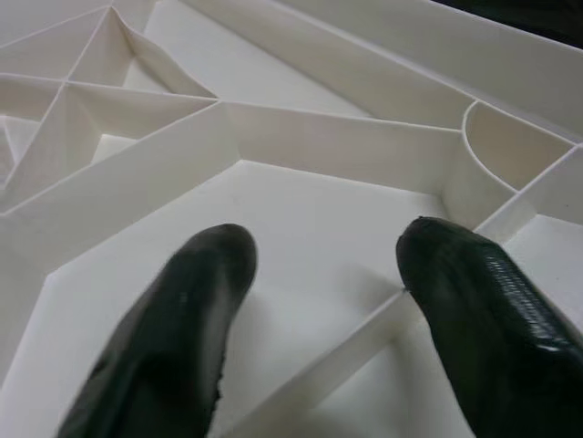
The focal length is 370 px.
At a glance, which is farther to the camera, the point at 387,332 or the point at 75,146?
the point at 75,146

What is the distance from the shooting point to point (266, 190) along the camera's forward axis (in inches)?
6.22

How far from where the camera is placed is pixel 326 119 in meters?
0.147

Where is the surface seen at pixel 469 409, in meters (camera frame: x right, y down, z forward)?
(0.031, 0.034, 0.066)

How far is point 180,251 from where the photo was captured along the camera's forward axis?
0.259 feet

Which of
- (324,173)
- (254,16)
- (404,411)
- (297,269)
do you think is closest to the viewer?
(404,411)

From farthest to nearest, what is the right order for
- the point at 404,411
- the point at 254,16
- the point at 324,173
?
1. the point at 254,16
2. the point at 324,173
3. the point at 404,411

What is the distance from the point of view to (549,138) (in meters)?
0.122

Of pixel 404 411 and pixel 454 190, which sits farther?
pixel 454 190

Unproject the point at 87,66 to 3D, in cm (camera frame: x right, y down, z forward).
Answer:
(-10.8, -7.8, 18.9)

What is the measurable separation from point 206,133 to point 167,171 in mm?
23

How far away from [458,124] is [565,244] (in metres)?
0.051

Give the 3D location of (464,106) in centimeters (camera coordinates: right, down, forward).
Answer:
(5.7, -3.8, 12.6)

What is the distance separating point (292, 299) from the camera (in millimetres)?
116

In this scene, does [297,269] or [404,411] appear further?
[297,269]

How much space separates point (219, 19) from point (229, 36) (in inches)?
0.71

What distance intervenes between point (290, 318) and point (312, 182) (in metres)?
0.067

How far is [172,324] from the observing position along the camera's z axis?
5.9 cm

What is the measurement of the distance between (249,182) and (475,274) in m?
0.112

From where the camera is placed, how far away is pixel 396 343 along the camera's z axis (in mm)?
106

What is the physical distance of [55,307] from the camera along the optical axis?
5.12 inches

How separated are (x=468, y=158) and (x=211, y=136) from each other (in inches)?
4.00

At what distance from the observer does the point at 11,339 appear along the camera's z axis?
0.397 feet
